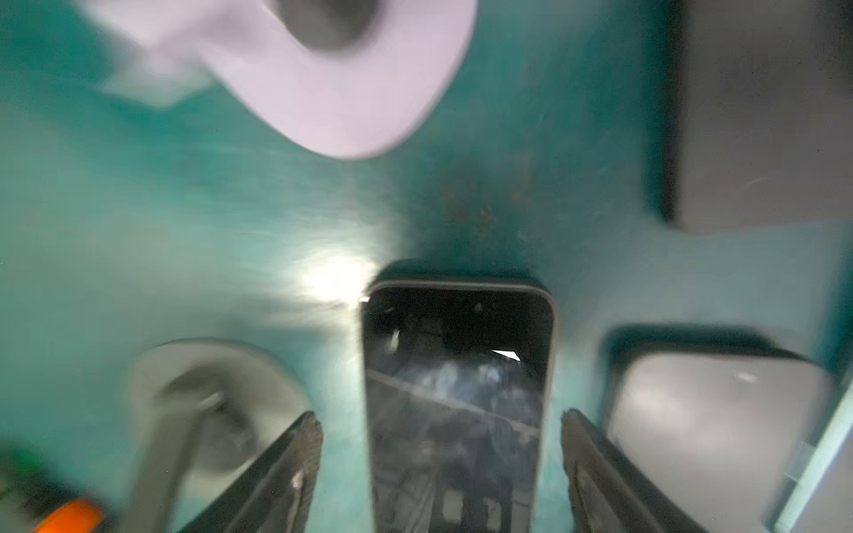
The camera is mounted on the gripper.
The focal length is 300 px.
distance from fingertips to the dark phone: 3.4 cm
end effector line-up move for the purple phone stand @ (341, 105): 3.2 cm to the left, then 8.5 cm up
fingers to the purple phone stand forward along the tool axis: 5.3 cm
